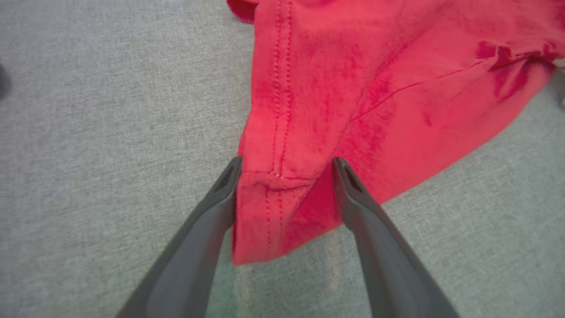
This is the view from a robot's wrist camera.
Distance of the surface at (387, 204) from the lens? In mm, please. 109
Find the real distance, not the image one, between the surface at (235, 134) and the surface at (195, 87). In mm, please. 37
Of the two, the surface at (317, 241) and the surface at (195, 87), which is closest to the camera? surface at (317, 241)
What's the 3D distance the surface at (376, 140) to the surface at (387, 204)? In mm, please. 34
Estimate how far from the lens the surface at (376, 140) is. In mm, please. 114
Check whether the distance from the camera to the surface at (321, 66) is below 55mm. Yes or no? No
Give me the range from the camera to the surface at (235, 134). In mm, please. 112
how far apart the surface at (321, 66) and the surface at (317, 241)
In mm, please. 78
